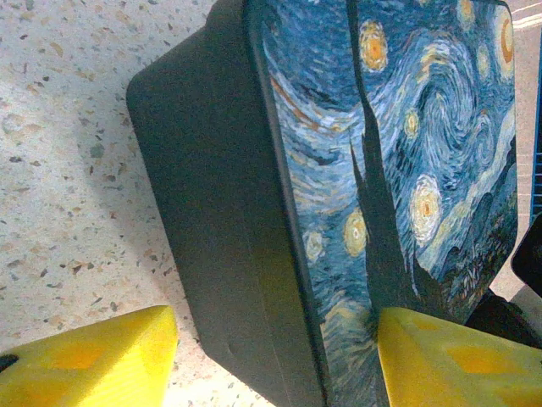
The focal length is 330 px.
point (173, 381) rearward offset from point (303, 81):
6 cm
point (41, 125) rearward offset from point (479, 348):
3 cm
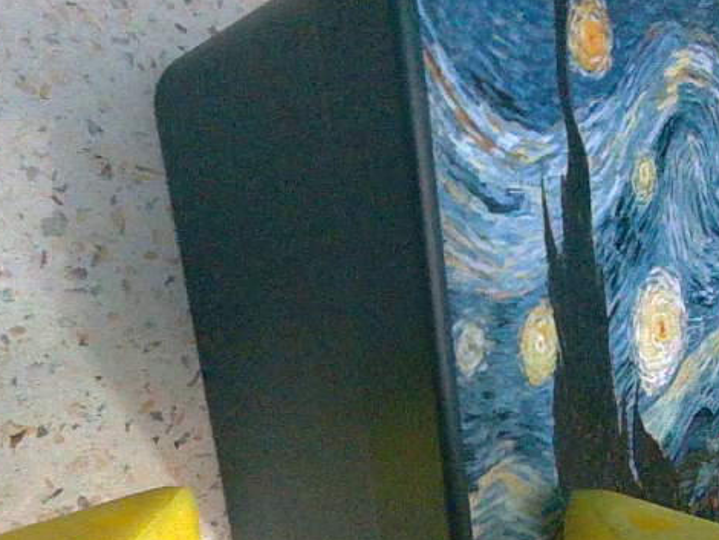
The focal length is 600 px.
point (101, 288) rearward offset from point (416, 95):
5 cm
